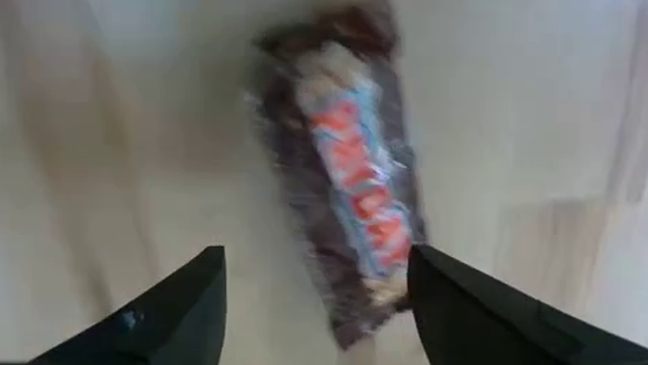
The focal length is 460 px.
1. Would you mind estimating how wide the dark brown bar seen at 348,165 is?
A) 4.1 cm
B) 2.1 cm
A) 4.1 cm
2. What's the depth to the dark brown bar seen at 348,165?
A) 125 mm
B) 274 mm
A) 125 mm
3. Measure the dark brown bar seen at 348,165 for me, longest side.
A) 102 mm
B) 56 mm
A) 102 mm
